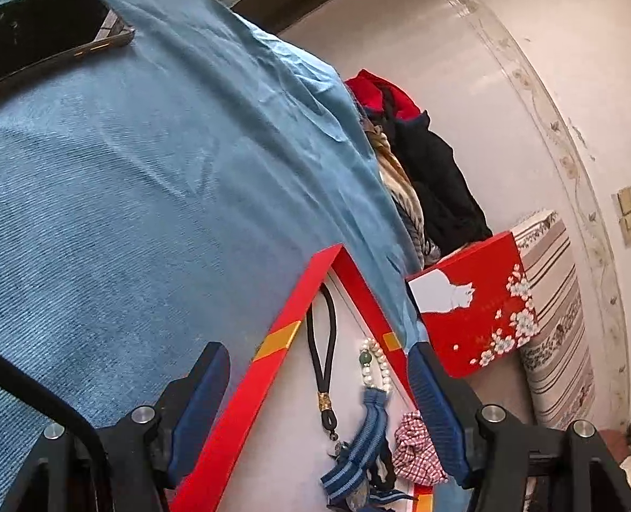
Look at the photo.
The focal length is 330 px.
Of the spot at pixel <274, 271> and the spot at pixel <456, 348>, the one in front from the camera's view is the spot at pixel <274, 271>.
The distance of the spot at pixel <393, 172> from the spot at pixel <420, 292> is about 260 millimetres.
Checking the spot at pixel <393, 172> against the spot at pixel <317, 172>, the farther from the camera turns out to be the spot at pixel <393, 172>.
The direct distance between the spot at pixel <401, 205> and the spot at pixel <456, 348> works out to 305 millimetres.
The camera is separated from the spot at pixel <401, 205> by 654 millimetres.
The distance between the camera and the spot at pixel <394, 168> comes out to 665 millimetres.
